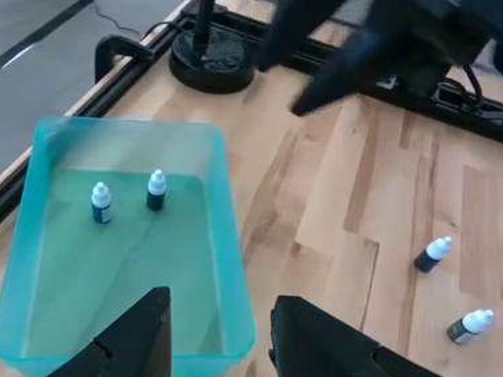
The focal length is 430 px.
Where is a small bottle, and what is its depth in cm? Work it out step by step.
Pixel: (475, 321)
Edges: (450, 339), (491, 312)
Span in pixels = √((491 − 450)² + (339 − 312)²) = 49 px
Physical span ≈ 4.6 cm
Depth = focal length × physical span ÷ span in pixels = 430 × 4.6 ÷ 49 = 40.4 cm
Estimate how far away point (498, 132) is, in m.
0.606
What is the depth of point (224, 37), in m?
0.641
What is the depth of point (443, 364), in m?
0.393
